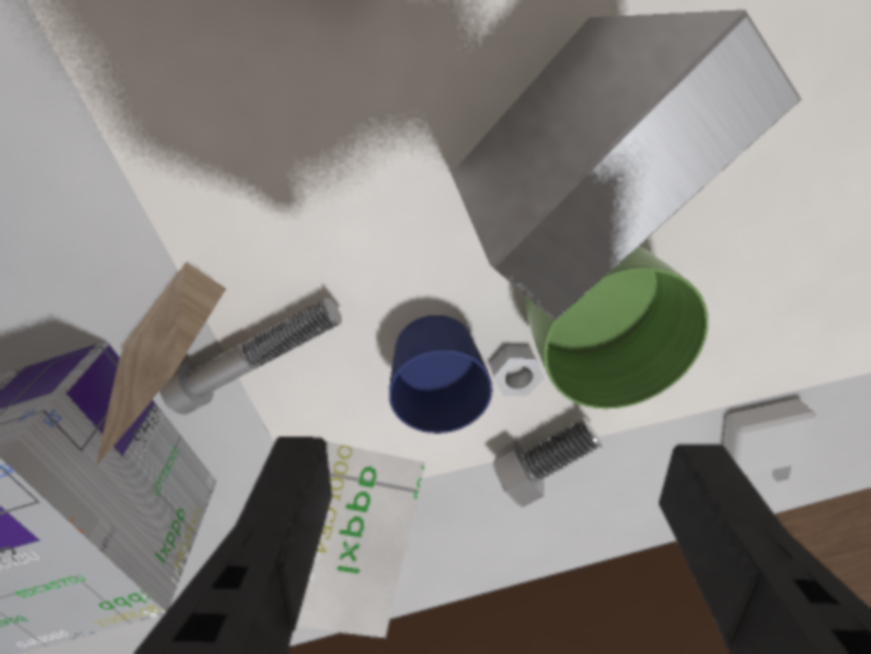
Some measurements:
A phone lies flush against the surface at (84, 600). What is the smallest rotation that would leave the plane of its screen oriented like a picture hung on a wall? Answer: approximately 90°
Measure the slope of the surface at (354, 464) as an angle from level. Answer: approximately 38°
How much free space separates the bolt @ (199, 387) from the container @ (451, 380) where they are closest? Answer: approximately 24 millimetres
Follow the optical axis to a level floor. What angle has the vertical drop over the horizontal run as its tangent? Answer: approximately 59°
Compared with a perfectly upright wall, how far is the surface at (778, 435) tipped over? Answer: approximately 89°
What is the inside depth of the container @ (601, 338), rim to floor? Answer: approximately 33 millimetres
